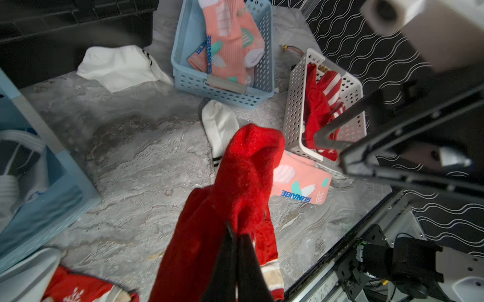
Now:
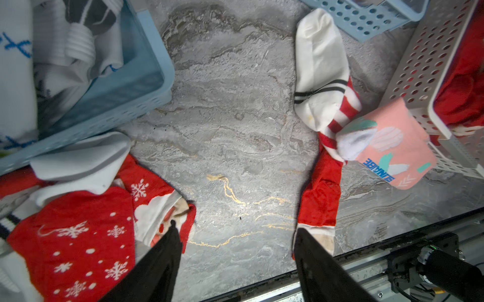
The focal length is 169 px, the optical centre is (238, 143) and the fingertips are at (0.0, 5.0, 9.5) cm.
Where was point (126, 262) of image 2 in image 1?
out of view
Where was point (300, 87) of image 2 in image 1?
[215, 154]
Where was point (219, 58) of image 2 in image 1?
[143, 152]
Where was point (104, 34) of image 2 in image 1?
[30, 169]
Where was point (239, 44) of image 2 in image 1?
[158, 137]
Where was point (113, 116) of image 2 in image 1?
[39, 238]
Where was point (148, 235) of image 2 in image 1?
out of view
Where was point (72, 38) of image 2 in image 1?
out of view
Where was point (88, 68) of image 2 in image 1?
[12, 205]
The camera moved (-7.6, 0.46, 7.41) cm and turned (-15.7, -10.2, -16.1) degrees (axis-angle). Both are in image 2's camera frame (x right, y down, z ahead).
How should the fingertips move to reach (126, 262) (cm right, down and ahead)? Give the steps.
Match in image 1: out of view, so can't triangulate
Estimated depth ≈ 20.9 cm
Right of the camera ≈ -13.8 cm
Down from the camera ≈ 13.9 cm
From the fingertips = (right, down, depth) − fingertips = (-13.8, 13.9, 20.9) − (0.0, 5.0, 9.5) = (-13.8, 8.9, 11.4) cm
Would closing now pinch that exact spot? no
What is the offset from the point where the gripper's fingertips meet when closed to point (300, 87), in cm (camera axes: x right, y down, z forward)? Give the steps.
Match in image 1: (215, 154)
Lens distortion: small
Corrected for the turn = (215, 154) rotated by (15.7, 10.2, 16.1) degrees = (249, 105)
Parallax in x = 249 − 300 = -51 px
Pixels from centre = 249 − 238 = 11 px
Depth = (focal length × move right − pixels from centre × move ahead) / parallax = (169 × (-7.6) − 11 × 7.41) / (-51) = (-1284.4 − 81.51) / (-51) = -1365.91 / (-51) = 26.8 cm
Right of the camera ≈ 9.8 cm
Down from the camera ≈ -8.3 cm
From the fingertips = (right, down, depth) − fingertips = (9.8, -8.3, 26.8) − (0.0, 5.0, 9.5) = (9.8, -13.3, 17.3) cm
Would closing now pinch that exact spot? no
